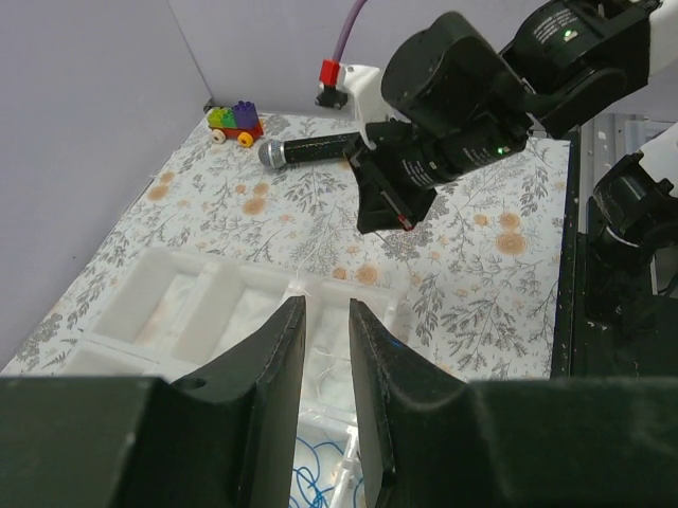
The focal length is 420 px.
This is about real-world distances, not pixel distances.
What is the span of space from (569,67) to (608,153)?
465 millimetres

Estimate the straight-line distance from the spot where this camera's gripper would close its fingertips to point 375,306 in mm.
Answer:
370

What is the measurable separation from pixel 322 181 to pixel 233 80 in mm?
350

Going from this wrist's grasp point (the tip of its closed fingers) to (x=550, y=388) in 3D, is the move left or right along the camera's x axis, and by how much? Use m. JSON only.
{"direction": "right", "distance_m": 0.019}

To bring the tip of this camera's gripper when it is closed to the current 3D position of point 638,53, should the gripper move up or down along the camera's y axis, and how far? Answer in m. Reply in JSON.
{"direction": "up", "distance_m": 0.150}

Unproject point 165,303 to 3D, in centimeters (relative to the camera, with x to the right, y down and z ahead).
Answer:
(-24.2, 6.7, 60.8)

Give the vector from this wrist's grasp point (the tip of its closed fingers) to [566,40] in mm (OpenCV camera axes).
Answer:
(157, -161, 121)

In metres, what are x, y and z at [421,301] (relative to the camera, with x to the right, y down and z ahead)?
(0.118, 0.057, 0.544)

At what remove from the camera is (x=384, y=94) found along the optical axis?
297mm

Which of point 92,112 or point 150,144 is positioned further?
point 150,144

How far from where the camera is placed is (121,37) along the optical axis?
27.39 inches

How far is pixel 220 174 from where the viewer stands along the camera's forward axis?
76.4 cm

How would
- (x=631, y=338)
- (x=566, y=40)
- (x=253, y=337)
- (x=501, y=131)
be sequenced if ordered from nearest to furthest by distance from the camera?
(x=253, y=337), (x=566, y=40), (x=501, y=131), (x=631, y=338)

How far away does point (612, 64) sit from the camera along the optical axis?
0.267 metres

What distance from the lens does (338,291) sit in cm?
53.1

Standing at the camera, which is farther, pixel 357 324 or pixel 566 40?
pixel 566 40

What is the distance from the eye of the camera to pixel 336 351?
0.521 meters

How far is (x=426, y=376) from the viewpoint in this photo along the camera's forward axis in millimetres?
79

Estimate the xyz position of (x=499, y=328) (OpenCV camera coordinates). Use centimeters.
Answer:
(20.6, 8.6, 50.5)

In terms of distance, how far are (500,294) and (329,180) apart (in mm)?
332

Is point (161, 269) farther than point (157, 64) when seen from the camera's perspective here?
No

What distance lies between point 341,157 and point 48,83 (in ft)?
1.499

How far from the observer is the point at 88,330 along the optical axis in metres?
0.508

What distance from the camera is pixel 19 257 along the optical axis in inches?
23.84

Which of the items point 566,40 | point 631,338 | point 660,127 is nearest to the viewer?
point 566,40

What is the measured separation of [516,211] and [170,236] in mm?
548
